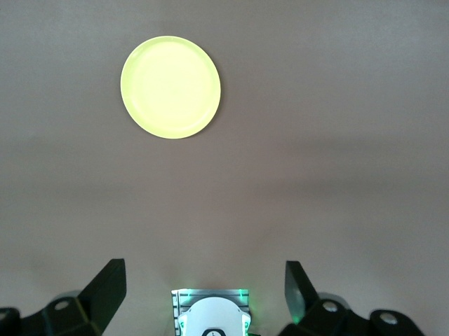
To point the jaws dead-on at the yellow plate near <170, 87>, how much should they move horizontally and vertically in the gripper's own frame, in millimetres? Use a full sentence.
To line the gripper up with the yellow plate near <170, 87> in its own frame, it should move 91 millimetres left and 172 millimetres up.
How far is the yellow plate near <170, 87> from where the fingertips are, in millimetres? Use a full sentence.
The distance from the fingertips to the yellow plate near <170, 87> is 420 millimetres.
